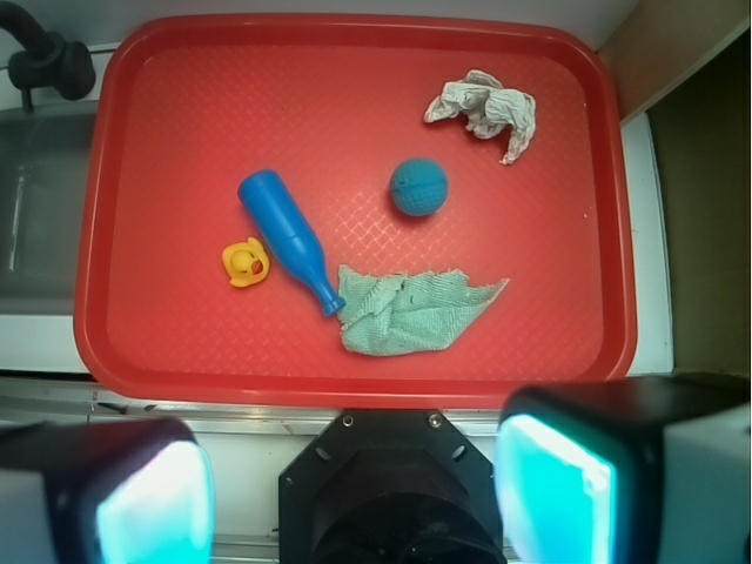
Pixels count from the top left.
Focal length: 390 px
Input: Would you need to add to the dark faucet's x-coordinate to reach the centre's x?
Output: yes
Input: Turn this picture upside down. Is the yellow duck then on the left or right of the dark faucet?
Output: left
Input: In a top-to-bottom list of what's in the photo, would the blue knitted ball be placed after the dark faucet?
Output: yes
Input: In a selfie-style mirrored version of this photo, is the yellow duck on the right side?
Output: yes
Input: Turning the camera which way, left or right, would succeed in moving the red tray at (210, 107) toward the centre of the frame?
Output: left
